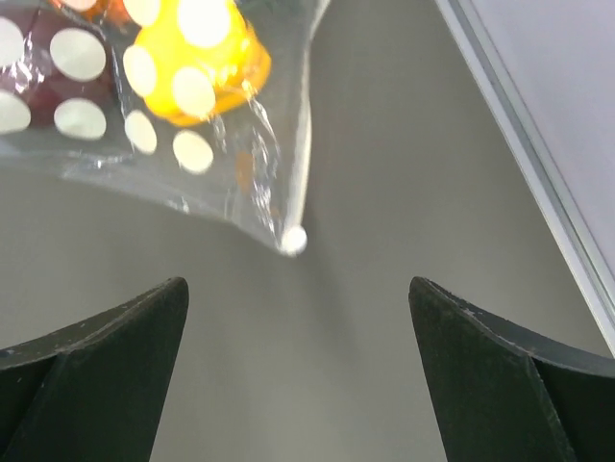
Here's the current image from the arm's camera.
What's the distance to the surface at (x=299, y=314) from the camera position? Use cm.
26.4 cm
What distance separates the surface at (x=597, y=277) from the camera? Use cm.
26.6 cm
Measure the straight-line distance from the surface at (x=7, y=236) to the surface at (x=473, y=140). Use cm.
35.1 cm
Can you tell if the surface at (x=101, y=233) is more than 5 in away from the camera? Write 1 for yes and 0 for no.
1
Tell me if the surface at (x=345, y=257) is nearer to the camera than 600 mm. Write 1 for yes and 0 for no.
1
